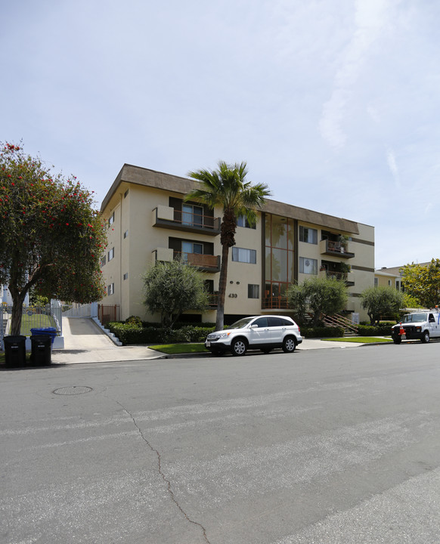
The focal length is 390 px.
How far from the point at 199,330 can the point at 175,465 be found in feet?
60.1

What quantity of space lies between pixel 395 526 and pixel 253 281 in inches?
1095

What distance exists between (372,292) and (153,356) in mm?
24760

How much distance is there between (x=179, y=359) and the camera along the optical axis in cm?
1541

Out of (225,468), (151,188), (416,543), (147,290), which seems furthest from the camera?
(151,188)

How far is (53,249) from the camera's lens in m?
14.7

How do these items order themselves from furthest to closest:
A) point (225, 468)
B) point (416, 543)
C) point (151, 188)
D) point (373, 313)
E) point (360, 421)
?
point (373, 313)
point (151, 188)
point (360, 421)
point (225, 468)
point (416, 543)

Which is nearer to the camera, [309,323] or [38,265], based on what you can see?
[38,265]

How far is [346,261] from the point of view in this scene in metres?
38.2

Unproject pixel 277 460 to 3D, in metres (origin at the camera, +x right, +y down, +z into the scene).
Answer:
(0.64, 2.11, 4.34)

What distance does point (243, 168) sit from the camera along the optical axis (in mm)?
19922

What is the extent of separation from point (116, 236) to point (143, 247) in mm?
4583

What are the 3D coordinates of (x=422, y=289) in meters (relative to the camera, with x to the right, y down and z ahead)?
(20.36, 1.71, 39.00)

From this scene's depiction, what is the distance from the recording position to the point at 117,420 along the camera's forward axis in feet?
19.1

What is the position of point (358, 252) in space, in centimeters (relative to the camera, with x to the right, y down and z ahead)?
(1407, -195, 3928)

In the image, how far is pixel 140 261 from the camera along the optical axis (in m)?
25.7

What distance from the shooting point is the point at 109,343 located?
20562 millimetres

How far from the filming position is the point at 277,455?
14.8 feet

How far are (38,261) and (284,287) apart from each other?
70.4ft

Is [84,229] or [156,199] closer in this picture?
[84,229]

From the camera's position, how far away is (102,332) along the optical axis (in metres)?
24.2

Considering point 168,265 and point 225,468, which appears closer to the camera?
point 225,468

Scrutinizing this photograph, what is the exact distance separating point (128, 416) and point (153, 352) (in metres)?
11.4
